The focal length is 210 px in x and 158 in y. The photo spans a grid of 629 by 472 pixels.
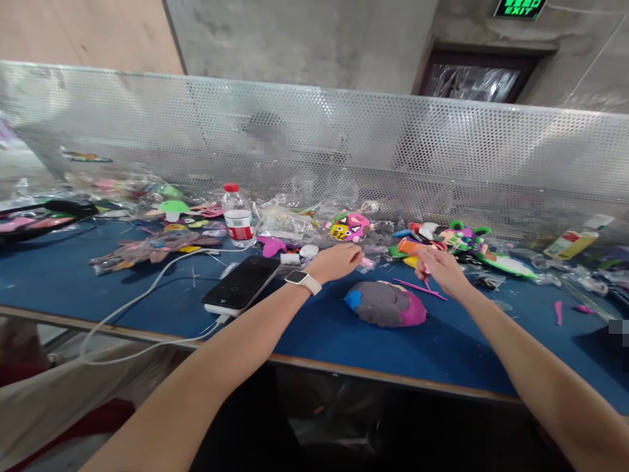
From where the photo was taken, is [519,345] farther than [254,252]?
No

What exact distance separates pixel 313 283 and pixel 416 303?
0.21m

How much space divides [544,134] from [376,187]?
47.3 cm

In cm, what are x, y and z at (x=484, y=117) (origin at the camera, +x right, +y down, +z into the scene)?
(44.6, -41.2, 49.6)

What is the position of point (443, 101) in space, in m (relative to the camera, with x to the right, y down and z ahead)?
(0.332, -0.457, 0.500)

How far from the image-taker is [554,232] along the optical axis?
659 mm

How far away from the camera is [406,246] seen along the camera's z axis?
546 millimetres

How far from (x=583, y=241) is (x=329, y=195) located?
87.9cm

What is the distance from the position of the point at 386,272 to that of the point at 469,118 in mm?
589

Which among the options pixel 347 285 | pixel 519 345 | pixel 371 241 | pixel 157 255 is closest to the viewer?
pixel 519 345

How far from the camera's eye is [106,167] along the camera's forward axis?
87.1 centimetres

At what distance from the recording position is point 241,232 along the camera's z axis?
23.06 inches

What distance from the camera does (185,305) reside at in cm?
43.0

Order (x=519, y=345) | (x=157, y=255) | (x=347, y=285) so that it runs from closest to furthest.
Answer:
(x=519, y=345) → (x=347, y=285) → (x=157, y=255)

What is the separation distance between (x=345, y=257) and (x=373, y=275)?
14.5 cm

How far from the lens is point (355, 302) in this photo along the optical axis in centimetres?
39.2

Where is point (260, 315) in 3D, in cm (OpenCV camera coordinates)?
(-8.6, 16.9, 34.5)

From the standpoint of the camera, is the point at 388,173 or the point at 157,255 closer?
the point at 157,255

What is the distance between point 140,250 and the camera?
1.882 ft

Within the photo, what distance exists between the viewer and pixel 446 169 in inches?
23.88

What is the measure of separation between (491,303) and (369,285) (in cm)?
21.3

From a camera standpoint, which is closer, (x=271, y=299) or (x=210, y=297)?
(x=271, y=299)

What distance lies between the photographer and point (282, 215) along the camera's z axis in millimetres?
646
